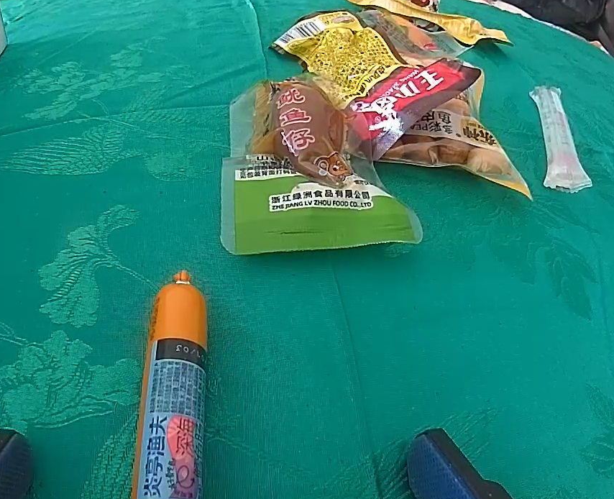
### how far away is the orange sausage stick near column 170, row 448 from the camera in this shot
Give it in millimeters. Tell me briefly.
88 mm, roughly.

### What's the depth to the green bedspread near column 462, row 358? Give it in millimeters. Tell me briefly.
I'd estimate 136 mm.

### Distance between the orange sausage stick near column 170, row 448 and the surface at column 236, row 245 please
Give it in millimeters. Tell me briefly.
About 73 mm.

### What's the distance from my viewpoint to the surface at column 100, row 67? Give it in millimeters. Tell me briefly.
Roughly 245 mm from the viewpoint.

